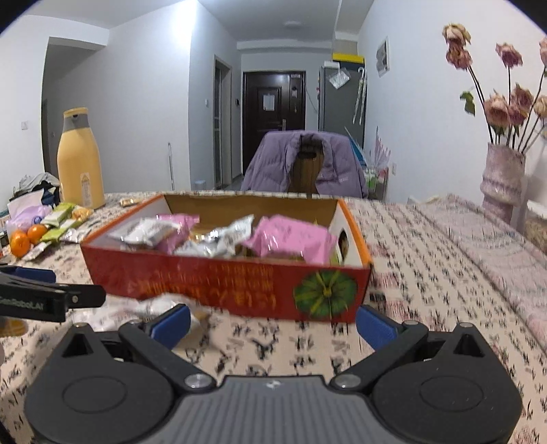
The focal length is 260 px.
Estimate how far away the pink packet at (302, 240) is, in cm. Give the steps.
Actual size ≈ 8.9 cm
Edge pixels: (253, 233), (334, 245)
Size in the image = √((334 − 253)² + (245 − 233)²) = 82 px
Depth = focal length × actual size ÷ size in the image = 260 × 8.9 ÷ 82 = 28.2 cm
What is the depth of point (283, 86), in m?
4.059
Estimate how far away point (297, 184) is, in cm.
124.2
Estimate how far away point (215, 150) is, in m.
3.524
